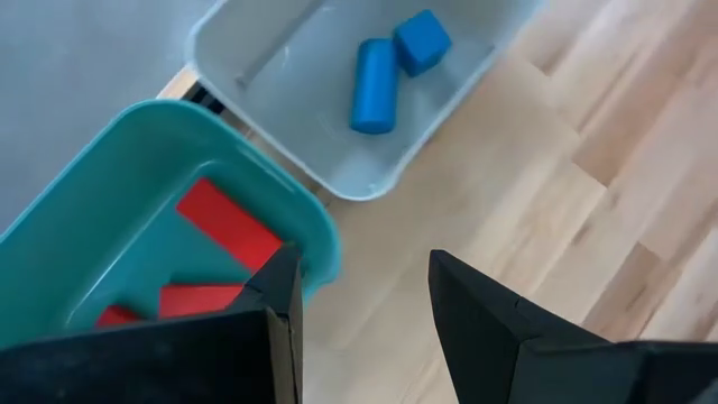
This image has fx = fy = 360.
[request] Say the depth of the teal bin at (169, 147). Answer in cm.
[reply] 23.9 centimetres
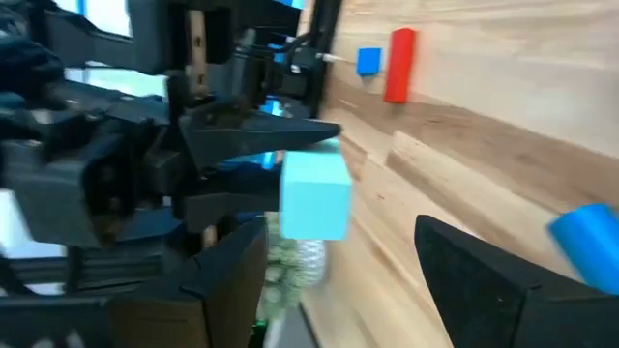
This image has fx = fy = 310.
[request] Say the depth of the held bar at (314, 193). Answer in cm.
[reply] 14.0 centimetres
